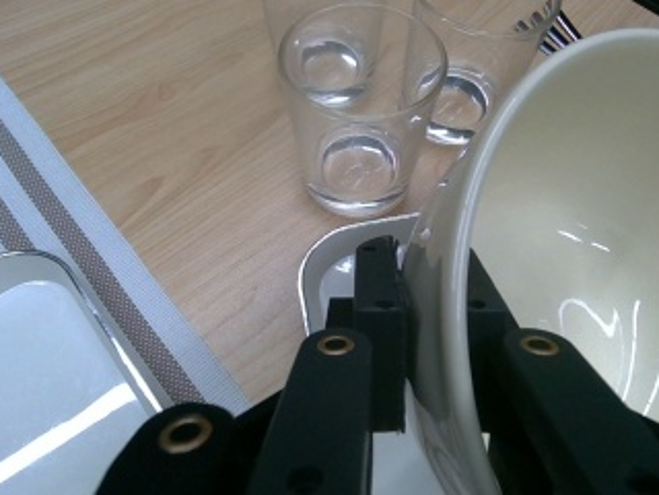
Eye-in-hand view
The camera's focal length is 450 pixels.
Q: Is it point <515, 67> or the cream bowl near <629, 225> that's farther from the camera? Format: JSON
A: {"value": "point <515, 67>"}
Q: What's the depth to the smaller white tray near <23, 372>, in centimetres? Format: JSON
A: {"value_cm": 21.5}
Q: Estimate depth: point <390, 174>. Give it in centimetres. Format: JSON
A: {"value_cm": 21.8}
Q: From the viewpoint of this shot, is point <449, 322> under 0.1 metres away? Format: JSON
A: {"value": true}
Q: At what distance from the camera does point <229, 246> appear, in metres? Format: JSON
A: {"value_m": 0.244}
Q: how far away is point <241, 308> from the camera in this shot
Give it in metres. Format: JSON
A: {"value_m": 0.228}
